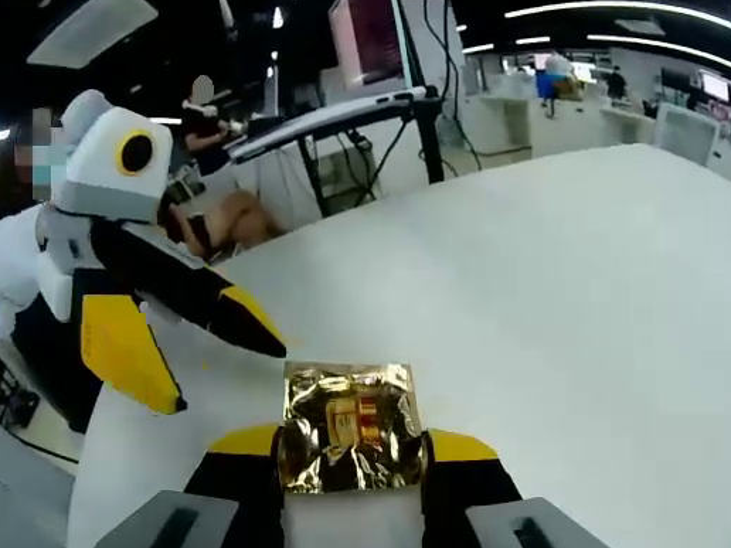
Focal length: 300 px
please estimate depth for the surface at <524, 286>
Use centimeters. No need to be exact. 19 centimeters
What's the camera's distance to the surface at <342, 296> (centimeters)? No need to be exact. 23 centimeters
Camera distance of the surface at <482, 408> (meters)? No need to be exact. 0.12 meters
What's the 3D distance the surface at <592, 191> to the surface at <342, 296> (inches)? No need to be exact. 13 inches
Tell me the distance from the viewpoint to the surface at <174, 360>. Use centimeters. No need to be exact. 21 centimeters
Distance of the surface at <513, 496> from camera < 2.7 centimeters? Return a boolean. false
